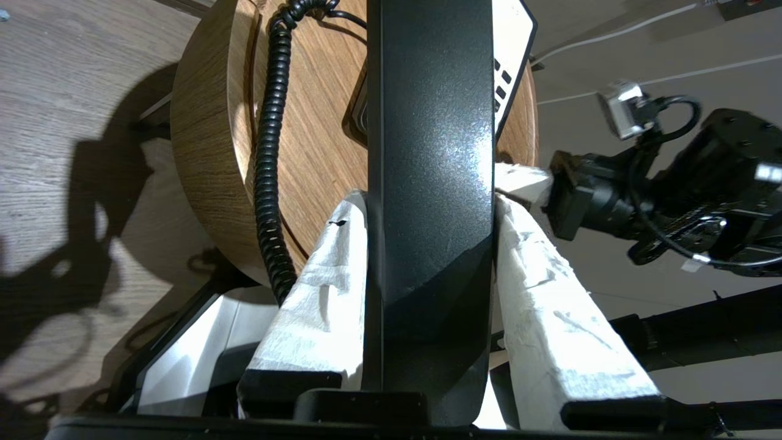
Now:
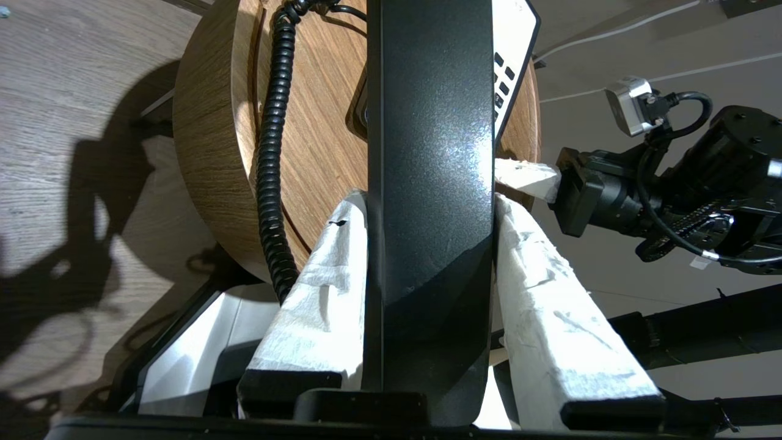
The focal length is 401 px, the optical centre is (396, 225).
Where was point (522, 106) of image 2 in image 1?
[519, 108]
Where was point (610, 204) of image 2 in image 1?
[602, 207]
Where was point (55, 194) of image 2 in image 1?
[55, 196]
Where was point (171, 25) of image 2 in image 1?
[170, 28]
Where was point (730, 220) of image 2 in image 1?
[722, 222]
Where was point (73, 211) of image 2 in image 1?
[71, 214]
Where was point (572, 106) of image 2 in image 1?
[570, 107]
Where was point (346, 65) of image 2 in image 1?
[342, 70]
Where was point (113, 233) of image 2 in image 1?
[112, 236]
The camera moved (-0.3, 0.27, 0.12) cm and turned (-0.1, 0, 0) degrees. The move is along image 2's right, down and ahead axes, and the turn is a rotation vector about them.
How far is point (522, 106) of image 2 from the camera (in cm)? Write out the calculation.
Match in image 1: (519, 108)
Lens distortion: small
Without the rotation = (519, 108) rotated by (0.1, 0, 0) degrees = (519, 107)
Disparity in x = 519 - 522 = -3 px, too small to triangulate
Depth by eye ≈ 50.0 cm
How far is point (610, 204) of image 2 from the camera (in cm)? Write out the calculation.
Match in image 1: (602, 207)
Lens distortion: small
Without the rotation = (602, 207) rotated by (0.1, 0, 0) degrees = (602, 206)
Disparity in x = 602 - 610 = -8 px, too small to triangulate
Depth by eye ≈ 33.5 cm
